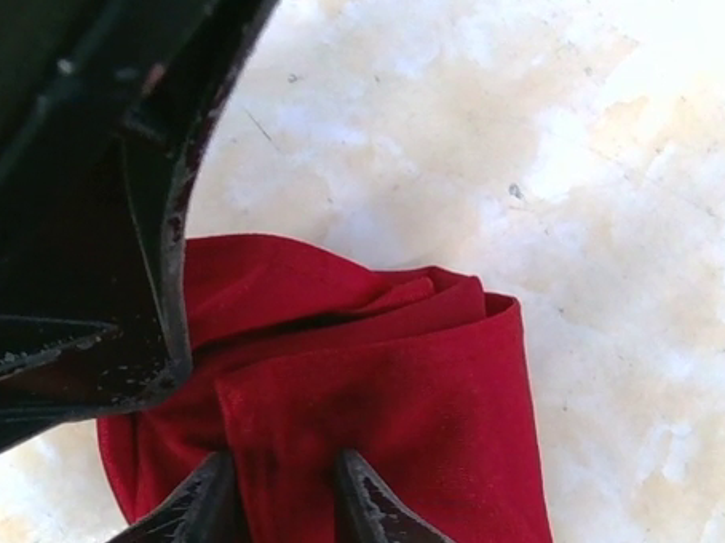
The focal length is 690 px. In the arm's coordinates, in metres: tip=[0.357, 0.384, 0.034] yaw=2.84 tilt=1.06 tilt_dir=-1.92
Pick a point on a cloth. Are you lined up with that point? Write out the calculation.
Cloth: at (360, 360)
Spot straight below the gripper: (283, 464)
Gap right in the image ≈ 0.016 m
Gap up in the image ≈ 0.023 m
Image right, in the arm's axes = (cos(yaw), sin(yaw)) = (cos(2.84), sin(2.84)) = (-0.955, 0.297)
Image up, in the arm's axes = (-sin(yaw), cos(yaw)) = (-0.297, -0.955)
Move = gap right × image right + gap up × image up = 0.016 × (-0.955, 0.297) + 0.023 × (-0.297, -0.955) = (-0.022, -0.017) m
Goal = tip + move = (0.357, 0.384) + (-0.022, -0.017) = (0.335, 0.367) m
Distance to move = √((-0.022)² + (-0.017)²) = 0.028 m
Lined up (within 0.02 m)? 0.028 ≥ 0.02, so no
